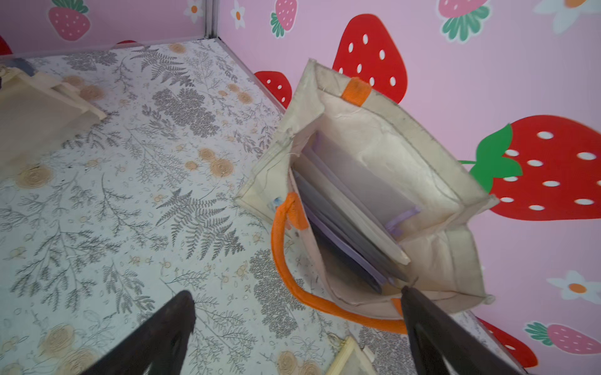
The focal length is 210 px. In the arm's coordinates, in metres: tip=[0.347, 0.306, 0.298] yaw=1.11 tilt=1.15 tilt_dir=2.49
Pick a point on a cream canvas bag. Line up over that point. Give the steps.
Cream canvas bag: at (432, 182)
Spot straight below the gripper: (225, 337)
Gap right in the picture: about 0.246 m
Gap up in the picture: about 0.180 m
Picture right, in the arm's axes = (cos(yaw), sin(yaw)) = (cos(1.11), sin(1.11)) = (0.445, 0.896)
Picture up, in the arm's axes = (-sin(yaw), cos(yaw)) = (-0.896, 0.445)
Move = gap right * picture right + gap up * picture up = 0.246 * (0.445, 0.896) + 0.180 * (-0.896, 0.445) = (-0.052, 0.301) m
New position = tip + move = (0.347, 0.306) + (-0.052, 0.301) = (0.295, 0.607) m
Distance to move = sqrt((-0.052)^2 + 0.301^2) = 0.305 m
Lined up before the move (within 0.02 m)? 0.305 >= 0.02, so no
